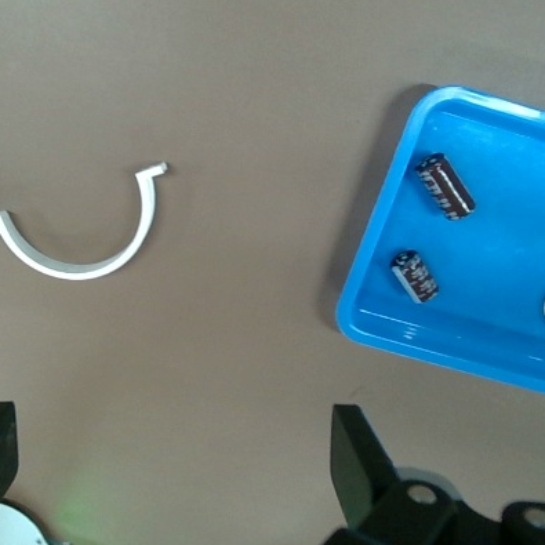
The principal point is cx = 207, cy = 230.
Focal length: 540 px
State the position of the dark brown capacitor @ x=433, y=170 relative to the fingertips of the gripper as x, y, z values in millimetres, with the camera axes being x right, y down, z forward. 220, -118, 329
In the camera frame (x right, y down, z forward), what are the coordinates of the white curved clip if the origin is placed at the point where the gripper's fingertips meet? Use millimetres. -151, -25, 390
